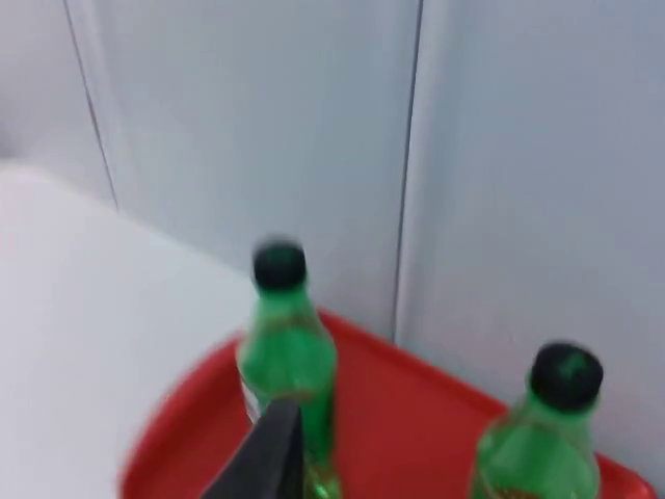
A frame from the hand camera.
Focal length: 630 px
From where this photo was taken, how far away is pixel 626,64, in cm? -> Around 34.2 cm
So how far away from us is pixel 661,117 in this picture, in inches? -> Around 13.6 in
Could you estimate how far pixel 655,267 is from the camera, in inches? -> Around 15.8 in
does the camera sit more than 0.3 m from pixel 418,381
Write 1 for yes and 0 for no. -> 1
